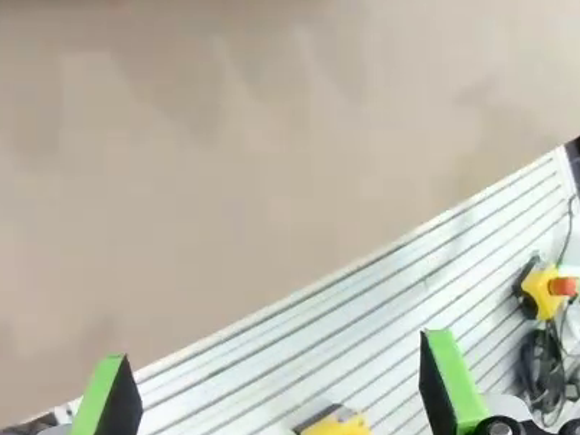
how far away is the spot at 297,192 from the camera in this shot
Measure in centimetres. Around 49 cm
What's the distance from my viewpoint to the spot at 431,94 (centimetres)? Around 61 cm
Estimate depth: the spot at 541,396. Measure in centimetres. Around 83 cm
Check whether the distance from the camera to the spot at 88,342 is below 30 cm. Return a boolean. False
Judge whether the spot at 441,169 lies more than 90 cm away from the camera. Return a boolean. False
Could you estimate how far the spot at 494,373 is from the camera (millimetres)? Around 832 mm
